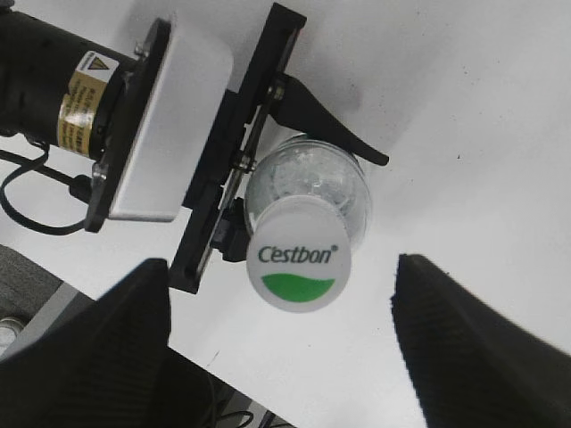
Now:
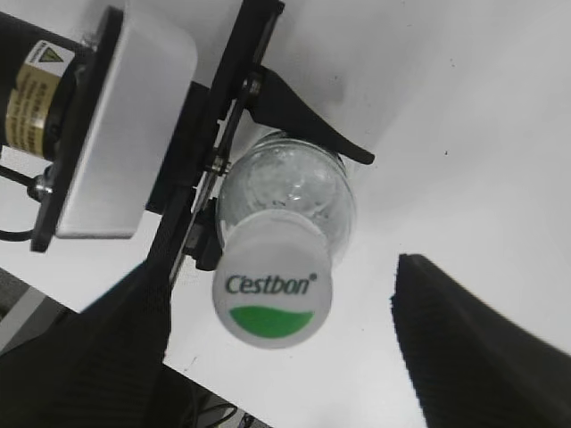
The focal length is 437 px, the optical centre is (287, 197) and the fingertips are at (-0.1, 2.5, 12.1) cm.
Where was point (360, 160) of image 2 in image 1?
[376, 162]
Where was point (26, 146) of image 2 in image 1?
[74, 145]
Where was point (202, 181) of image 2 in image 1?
[228, 180]
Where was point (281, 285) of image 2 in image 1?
[306, 255]
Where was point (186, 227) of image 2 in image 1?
[213, 222]
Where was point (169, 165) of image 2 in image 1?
[204, 162]
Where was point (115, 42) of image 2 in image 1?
[164, 49]
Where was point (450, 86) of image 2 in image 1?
[462, 93]
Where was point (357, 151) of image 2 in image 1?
[372, 152]
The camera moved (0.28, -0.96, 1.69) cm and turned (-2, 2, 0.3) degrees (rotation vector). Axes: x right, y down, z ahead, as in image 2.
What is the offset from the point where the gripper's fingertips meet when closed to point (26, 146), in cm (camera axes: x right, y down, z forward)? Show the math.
Match in image 1: (74, 145)
Lens distortion: small
Without the rotation = (74, 145) rotated by (2, -2, -0.3) degrees = (53, 130)
Parallax in x = 53 − 26 = 27 px
Pixels from centre = 53 − 287 = -234 px
Depth = (focal length × move right − pixels from centre × move ahead) / parallax = (437 × 0.28 − (-234) × 1.69) / 27 = (122.36 − (-395.46)) / 27 = 517.82 / 27 = 19.2 cm
Right of the camera = (x − centre x) × depth / focal length = (26 − 287) × 19.2 / 437 = -11.5 cm
Down from the camera = (y − centre y) × depth / focal length = (146 − 197) × 19.2 / 437 = -2.2 cm
From the fingertips = (right, down, depth) − fingertips = (-11.5, -2.2, 19.2) − (-0.1, 2.5, 12.1) = (-11.4, -4.7, 7.1) cm
Between the fingers? no
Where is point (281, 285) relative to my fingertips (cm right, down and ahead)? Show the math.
Match in image 1: (306, 255)
Lens distortion: small
Without the rotation = (306, 255) rotated by (2, -2, -0.3) degrees = (291, 239)
Parallax in y = 239 − 285 = -46 px
Pixels from centre = 239 − 197 = 42 px
Depth = (focal length × move down − pixels from centre × move ahead) / parallax = (437 × (-0.96) − 42 × 1.69) / (-46) = (-419.52 − 70.98) / (-46) = -490.5 / (-46) = 10.7 cm
Right of the camera = (x − centre x) × depth / focal length = (281 − 287) × 10.7 / 437 = -0.1 cm
Down from the camera = (y − centre y) × depth / focal length = (285 − 197) × 10.7 / 437 = 2.2 cm
From the fingertips = (right, down, depth) − fingertips = (-0.1, 2.2, 10.7) − (-0.1, 2.5, 12.1) = (0.0, -0.3, -1.4) cm
Between the fingers? yes
